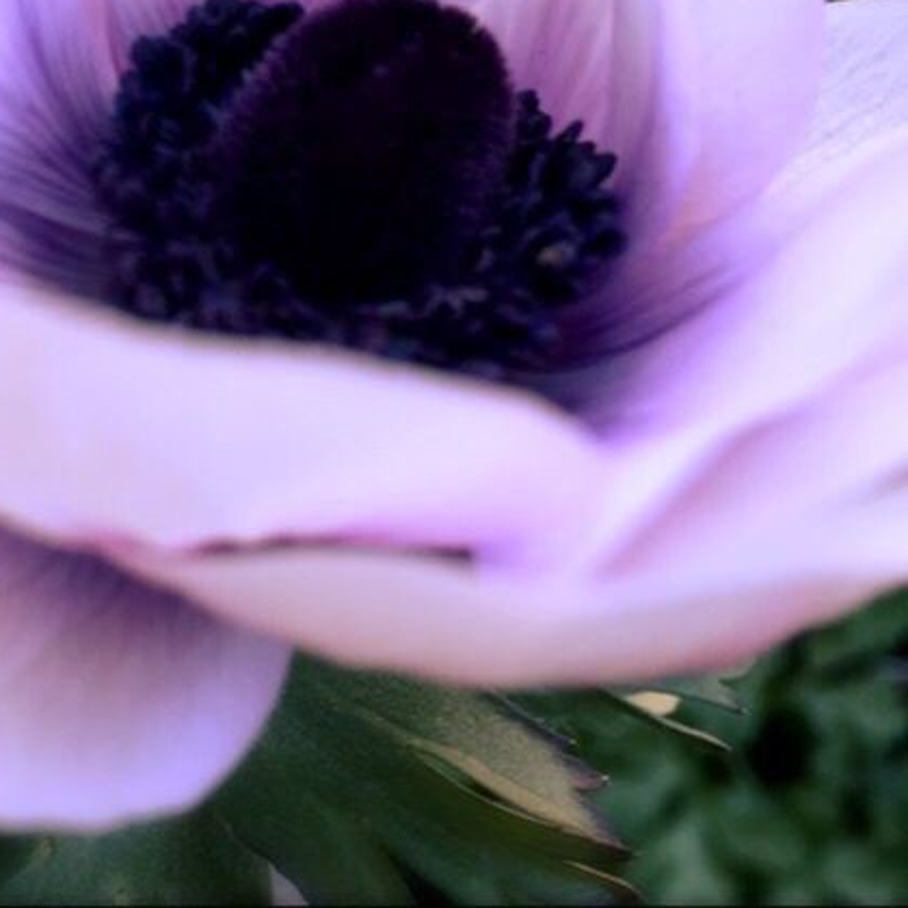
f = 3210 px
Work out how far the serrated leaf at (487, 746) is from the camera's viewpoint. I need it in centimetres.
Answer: 15.2
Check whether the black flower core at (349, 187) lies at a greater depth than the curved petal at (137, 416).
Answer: yes
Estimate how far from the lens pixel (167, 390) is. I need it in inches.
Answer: 4.6
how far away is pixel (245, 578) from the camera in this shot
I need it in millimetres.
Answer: 120
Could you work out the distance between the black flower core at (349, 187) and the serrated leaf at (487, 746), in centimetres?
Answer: 2.9
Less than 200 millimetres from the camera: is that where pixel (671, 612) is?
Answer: yes
